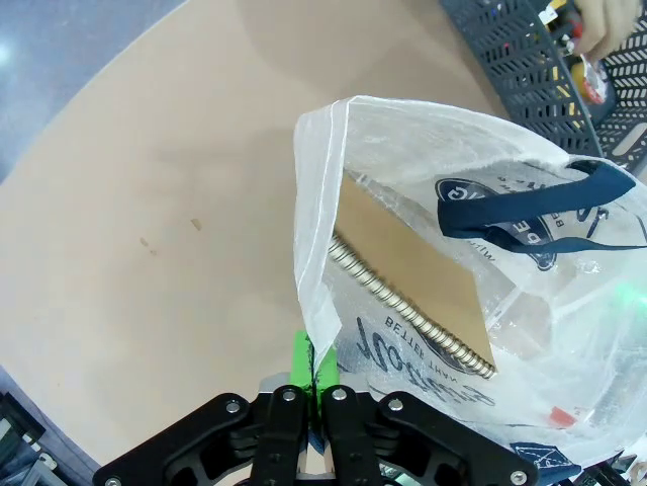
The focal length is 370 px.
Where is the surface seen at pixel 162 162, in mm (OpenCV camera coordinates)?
(-154, -82, 322)

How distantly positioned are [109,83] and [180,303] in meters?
0.237

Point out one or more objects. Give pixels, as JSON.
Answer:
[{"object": "spiral notebook", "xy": [403, 272]}]

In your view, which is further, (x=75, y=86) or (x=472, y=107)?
(x=75, y=86)

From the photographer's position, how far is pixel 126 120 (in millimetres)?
307

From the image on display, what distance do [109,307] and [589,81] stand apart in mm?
609

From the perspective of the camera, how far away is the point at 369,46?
31.6 centimetres

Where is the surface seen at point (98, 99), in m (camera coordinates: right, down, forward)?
(-0.224, -0.148, 0.297)

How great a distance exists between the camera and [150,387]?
37.7 centimetres

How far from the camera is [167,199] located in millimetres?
332

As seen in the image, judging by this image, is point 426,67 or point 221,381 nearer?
point 426,67

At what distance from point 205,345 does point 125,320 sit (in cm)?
9.4

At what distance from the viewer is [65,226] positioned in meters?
0.322

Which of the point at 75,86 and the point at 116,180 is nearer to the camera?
the point at 116,180

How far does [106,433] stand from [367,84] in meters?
0.527

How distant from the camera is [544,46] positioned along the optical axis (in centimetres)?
21.7

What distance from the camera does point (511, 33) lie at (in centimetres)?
24.5

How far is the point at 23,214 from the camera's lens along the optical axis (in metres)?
0.311
